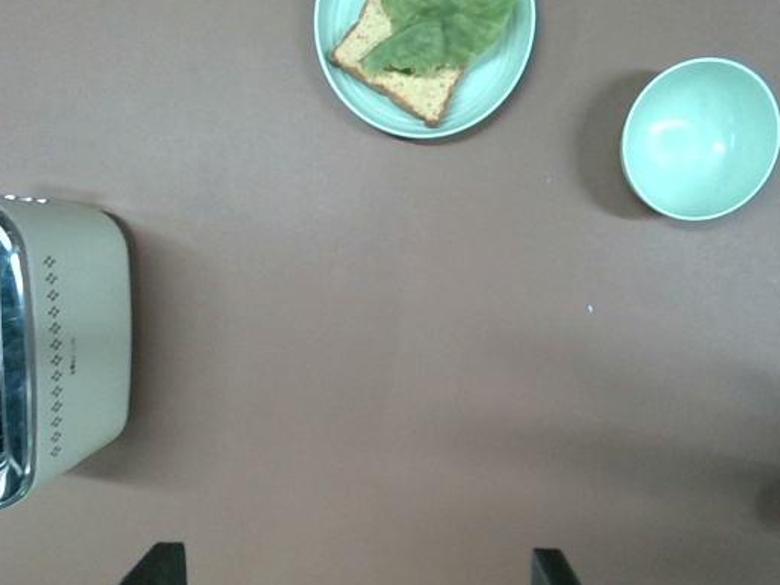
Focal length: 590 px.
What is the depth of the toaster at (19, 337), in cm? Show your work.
Real size ≈ 24.6 cm
Endpoints: (19, 195), (19, 499)
Size in the image = 499 - 195 = 304 px
Depth = focal length × real size / size in the image = 590 × 24.6 / 304 = 47.7 cm
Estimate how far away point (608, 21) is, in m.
0.54
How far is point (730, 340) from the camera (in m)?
0.59
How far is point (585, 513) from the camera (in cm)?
63.4
